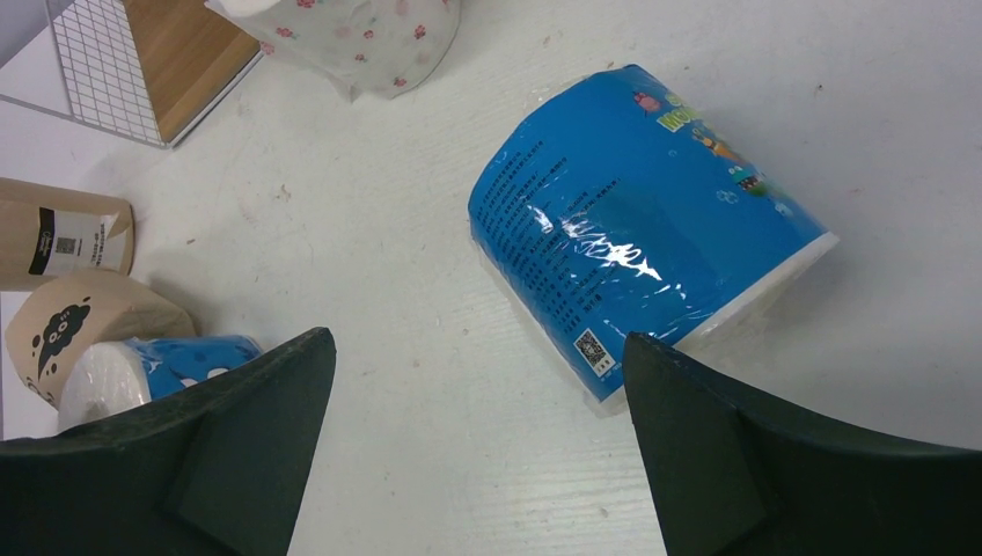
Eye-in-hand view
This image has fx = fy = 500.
left/right distance from the fingertips to the cartoon-faced blue roll @ [643, 236]
A rough figure will do. Write numbers in words.

Right two inches.

With 0.7 inches more along my pointing direction, would I still be short of the cartoon-faced blue roll @ [643, 236]? Return a boolean.

True

